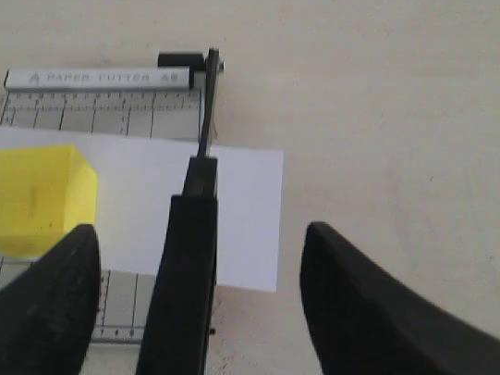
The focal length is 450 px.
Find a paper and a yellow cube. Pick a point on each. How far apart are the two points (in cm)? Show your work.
Paper: at (141, 171), depth: about 35.7 cm
Yellow cube: at (36, 193), depth: about 29.0 cm
Offset in the image plane: about 5.8 cm
Depth offset = 35.7 - 29.0 = 6.7 cm
Straight-line distance = sqrt(offset in the image plane^2 + depth offset^2) = sqrt(5.8^2 + 6.7^2) = 8.9 cm
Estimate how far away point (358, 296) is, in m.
0.083
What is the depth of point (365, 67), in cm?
42.9
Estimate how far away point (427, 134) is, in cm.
39.0
